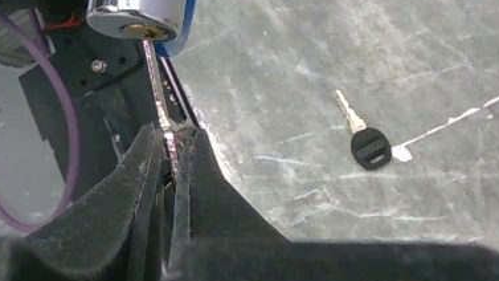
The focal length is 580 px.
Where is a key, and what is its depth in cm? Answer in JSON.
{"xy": [368, 141], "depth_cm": 41.8}
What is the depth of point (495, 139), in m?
0.40
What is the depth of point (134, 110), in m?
0.48
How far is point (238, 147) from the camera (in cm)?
45.3
